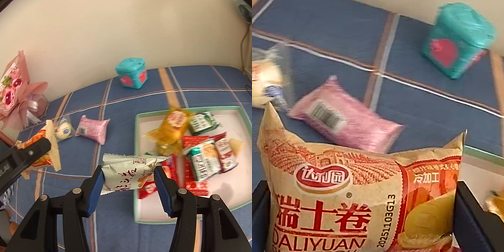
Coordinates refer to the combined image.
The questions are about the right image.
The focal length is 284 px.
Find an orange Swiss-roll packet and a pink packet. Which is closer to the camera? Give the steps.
Orange Swiss-roll packet: at (356, 201), depth ≈ 8.8 cm
Pink packet: at (344, 115), depth ≈ 28.7 cm
Comparison: 8.8 < 28.7
Closer to the camera: orange Swiss-roll packet
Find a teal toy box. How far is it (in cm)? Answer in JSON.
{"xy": [455, 37], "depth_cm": 36.2}
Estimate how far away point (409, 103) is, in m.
0.356
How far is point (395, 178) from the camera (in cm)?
9.4
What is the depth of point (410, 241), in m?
0.097
